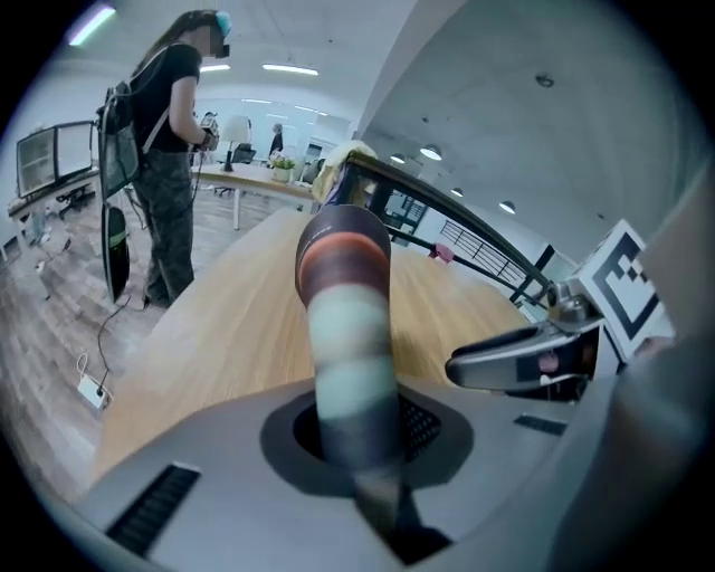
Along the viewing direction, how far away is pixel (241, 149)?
94.1 inches.
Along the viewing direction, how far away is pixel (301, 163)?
36.5 inches.
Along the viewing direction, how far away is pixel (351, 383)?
2.8 inches.
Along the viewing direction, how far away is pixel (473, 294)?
20.7 inches.
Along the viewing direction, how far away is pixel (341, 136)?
138.5 inches.
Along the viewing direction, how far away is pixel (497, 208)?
163.3 inches.
